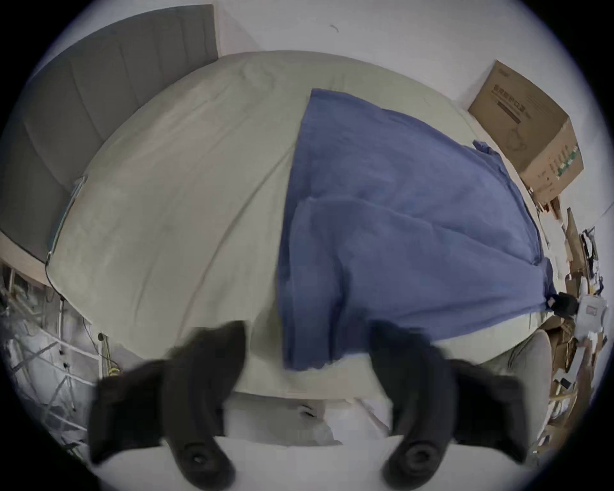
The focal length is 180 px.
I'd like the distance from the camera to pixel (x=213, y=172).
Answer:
About 167 millimeters.
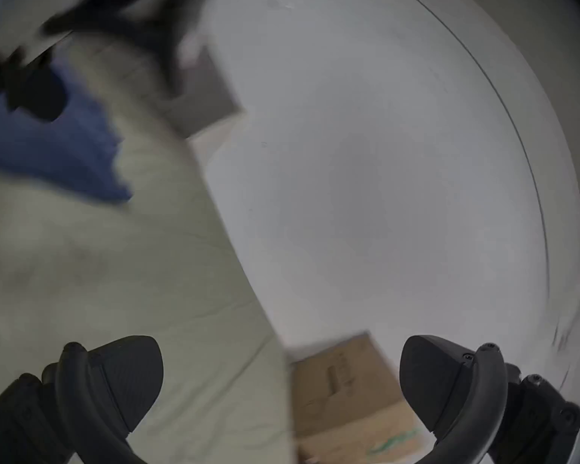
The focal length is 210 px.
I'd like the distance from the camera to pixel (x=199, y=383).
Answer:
About 360 millimeters.
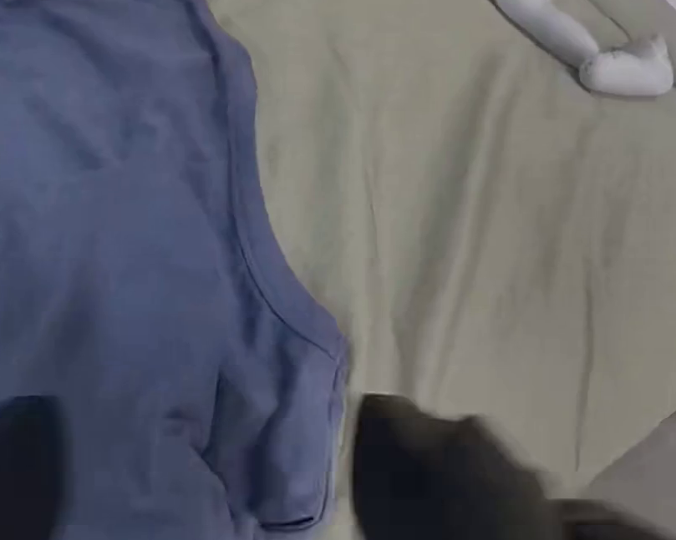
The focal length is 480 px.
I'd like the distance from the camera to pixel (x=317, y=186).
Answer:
About 260 millimeters.
